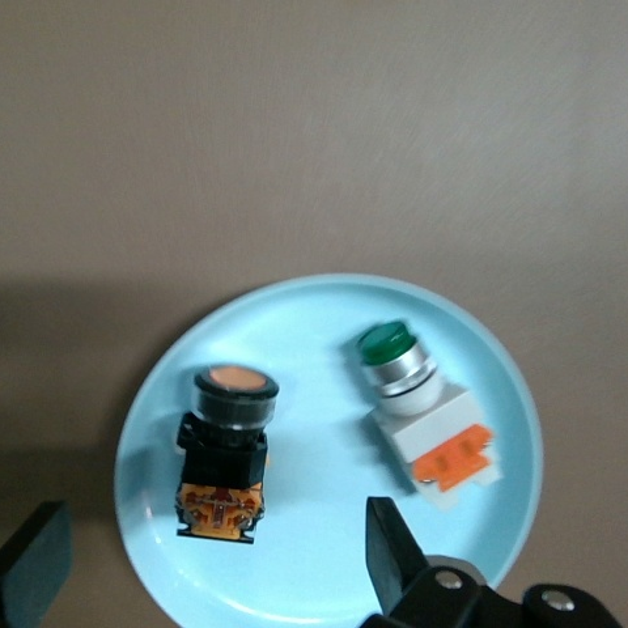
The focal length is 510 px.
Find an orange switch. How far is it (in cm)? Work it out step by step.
Location: (226, 452)
Opposite edges: (212, 538), (233, 365)
Size in pixels = √((233 - 212)² + (538 - 365)²) = 174 px
Physical size ≈ 7.0 cm
Distance from the camera = focal length · physical size / size in pixels = 510 · 7.0 / 174 = 20.5 cm
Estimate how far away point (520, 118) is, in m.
0.211
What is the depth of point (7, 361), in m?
0.214
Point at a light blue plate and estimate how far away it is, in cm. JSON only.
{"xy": [314, 327], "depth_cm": 21.7}
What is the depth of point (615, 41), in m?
0.208
